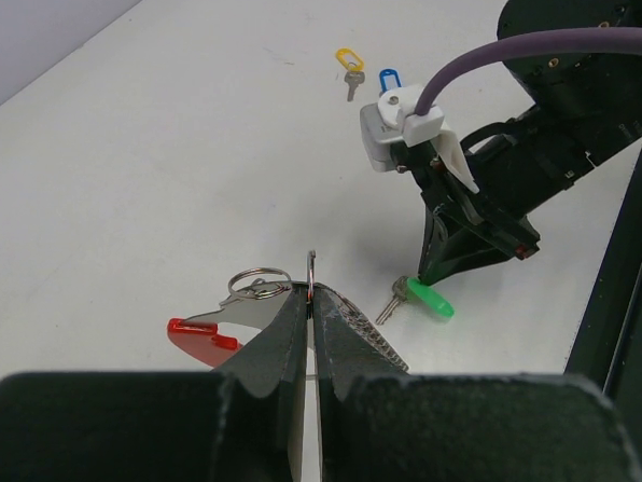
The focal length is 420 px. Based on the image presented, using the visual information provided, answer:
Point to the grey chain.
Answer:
(375,335)

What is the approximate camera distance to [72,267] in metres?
0.41

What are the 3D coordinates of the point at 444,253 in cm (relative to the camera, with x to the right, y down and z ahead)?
(9.5, 1.0, 32.8)

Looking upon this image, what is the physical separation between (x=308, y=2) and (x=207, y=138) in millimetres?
286

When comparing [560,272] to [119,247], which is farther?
[119,247]

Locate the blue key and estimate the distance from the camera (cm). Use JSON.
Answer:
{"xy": [388, 78], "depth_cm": 52.5}

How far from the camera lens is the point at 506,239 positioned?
0.30 meters

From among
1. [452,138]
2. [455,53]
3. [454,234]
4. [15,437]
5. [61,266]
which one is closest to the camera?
[15,437]

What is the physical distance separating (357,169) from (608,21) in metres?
0.29

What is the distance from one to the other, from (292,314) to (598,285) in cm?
37.1

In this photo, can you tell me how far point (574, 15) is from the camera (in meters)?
0.19

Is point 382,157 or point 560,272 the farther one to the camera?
point 560,272

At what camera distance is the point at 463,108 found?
0.50 meters

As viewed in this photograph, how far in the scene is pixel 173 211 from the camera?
1.437 ft

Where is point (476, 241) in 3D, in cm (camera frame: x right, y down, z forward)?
(11.6, 0.0, 31.8)

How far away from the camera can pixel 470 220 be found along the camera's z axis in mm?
280

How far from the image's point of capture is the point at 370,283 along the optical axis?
0.39 meters

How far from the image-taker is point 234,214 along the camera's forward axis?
0.43 meters

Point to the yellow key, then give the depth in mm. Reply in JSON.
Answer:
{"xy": [346, 60], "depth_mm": 549}

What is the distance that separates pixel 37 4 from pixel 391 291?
1.842ft
